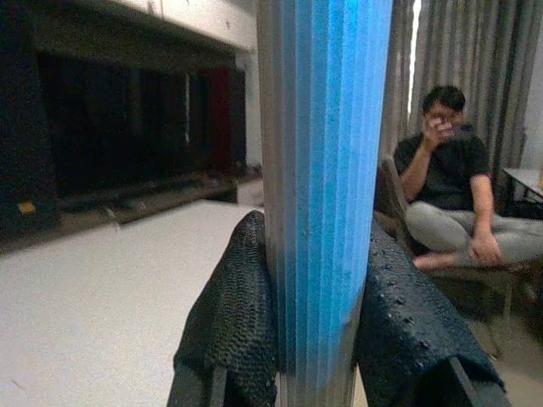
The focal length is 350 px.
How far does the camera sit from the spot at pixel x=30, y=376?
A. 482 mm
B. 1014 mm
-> A.
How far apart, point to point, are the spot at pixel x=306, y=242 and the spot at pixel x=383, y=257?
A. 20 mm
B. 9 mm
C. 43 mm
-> A.
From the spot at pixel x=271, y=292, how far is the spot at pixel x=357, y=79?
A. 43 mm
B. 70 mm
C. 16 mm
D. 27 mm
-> A.
